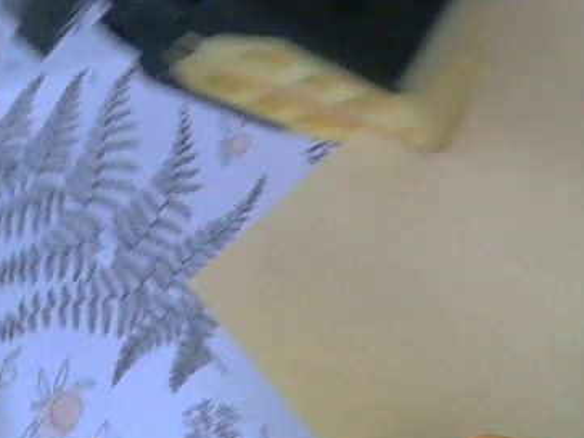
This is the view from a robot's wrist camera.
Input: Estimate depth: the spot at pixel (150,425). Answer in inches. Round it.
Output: about 7 inches
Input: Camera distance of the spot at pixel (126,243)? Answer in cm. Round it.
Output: about 20 centimetres
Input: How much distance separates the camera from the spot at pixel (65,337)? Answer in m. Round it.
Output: about 0.20 metres
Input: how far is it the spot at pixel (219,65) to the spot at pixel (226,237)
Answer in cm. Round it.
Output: about 9 centimetres
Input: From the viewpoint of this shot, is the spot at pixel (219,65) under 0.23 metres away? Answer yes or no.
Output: yes
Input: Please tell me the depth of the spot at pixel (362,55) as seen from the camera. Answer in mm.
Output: about 106 millimetres
